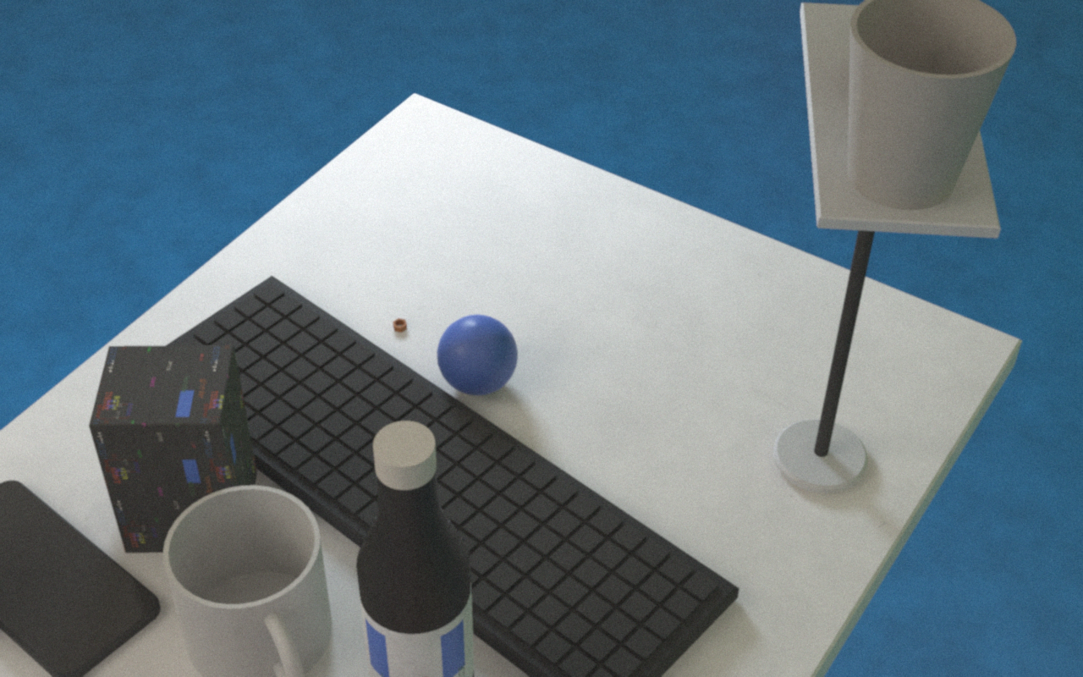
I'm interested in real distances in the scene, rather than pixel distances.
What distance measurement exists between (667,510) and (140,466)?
339mm

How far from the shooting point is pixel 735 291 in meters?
1.173

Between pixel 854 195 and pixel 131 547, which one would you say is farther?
pixel 131 547

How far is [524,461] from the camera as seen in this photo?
1.026m

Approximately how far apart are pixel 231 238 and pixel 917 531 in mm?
1063

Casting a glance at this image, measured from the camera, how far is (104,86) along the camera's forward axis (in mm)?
2539

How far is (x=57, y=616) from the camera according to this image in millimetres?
944

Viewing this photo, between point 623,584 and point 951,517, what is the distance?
1.058 meters

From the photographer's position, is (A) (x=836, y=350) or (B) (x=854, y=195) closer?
(B) (x=854, y=195)

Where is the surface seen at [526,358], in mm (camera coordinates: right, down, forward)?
(-11, 14, 1120)

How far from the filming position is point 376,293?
1168mm

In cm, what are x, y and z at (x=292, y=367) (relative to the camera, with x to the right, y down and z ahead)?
(-17.5, 2.1, 108.7)

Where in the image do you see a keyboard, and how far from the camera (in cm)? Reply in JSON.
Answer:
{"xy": [501, 495], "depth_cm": 100.9}

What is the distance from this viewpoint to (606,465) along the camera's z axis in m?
1.047

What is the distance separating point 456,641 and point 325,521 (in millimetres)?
206

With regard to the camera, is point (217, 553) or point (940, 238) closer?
point (217, 553)

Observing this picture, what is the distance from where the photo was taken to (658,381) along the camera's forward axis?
3.624 feet

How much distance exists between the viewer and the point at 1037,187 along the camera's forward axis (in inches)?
93.52

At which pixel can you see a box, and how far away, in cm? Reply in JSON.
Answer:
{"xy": [168, 434], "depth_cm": 91.1}
